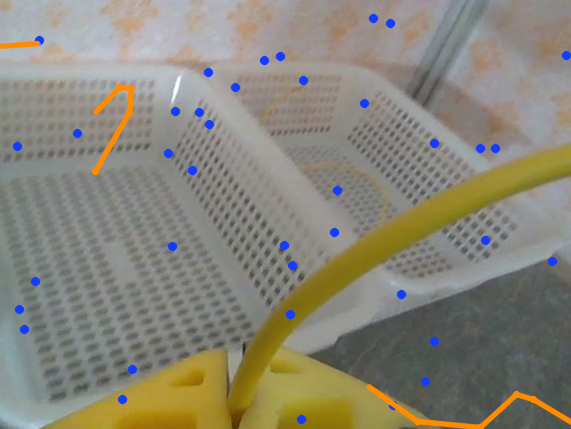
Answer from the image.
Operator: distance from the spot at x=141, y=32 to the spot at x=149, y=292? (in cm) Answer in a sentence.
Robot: My estimate is 26.4 cm.
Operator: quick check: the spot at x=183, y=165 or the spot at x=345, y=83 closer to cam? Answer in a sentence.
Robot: The spot at x=183, y=165 is closer to the camera.
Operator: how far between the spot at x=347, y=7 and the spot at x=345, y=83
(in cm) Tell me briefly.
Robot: Just about 9.9 cm.
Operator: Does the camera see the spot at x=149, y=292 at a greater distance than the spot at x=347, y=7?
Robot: no
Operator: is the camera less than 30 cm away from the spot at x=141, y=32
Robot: no
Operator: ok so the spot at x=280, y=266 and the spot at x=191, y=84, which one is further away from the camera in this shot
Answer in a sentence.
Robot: That would be the spot at x=191, y=84.
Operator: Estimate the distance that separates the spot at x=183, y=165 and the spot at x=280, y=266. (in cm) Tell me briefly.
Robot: Just about 17.4 cm.
